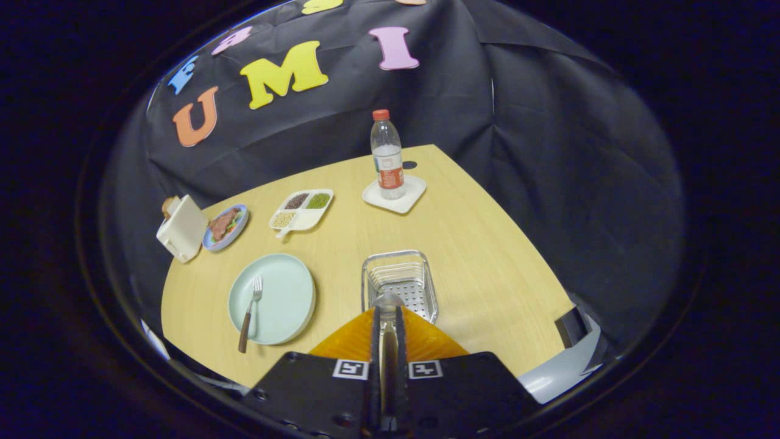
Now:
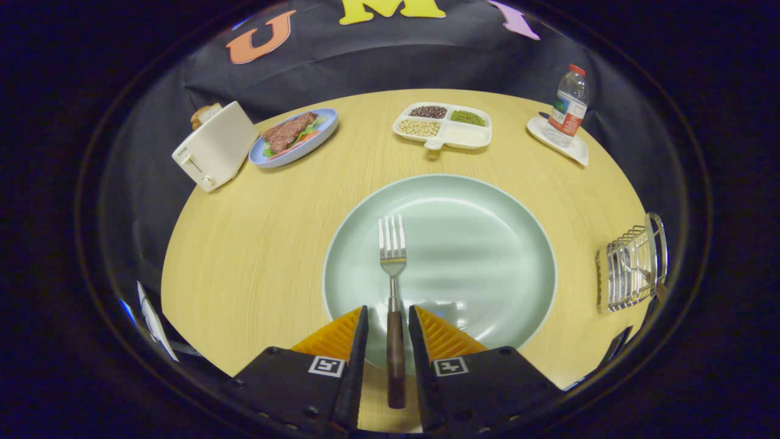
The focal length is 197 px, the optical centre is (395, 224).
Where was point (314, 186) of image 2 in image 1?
[233, 263]
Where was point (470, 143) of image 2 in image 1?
[305, 226]
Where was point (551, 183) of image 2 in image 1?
[358, 240]
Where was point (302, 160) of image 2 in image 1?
[230, 246]
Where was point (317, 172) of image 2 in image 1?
[235, 254]
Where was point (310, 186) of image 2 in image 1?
[232, 263]
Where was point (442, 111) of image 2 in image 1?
[304, 199]
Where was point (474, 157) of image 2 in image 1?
[309, 235]
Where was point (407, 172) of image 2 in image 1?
[270, 252]
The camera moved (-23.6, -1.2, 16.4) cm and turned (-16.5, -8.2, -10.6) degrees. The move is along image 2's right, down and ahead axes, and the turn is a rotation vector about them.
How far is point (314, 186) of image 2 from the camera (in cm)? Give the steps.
In image 1: (233, 263)
Lens distortion: too large to triangulate
Estimated depth: about 24.1 cm
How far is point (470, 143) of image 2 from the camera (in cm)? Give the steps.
In image 1: (305, 226)
Lens distortion: too large to triangulate
Estimated depth: about 25.0 cm
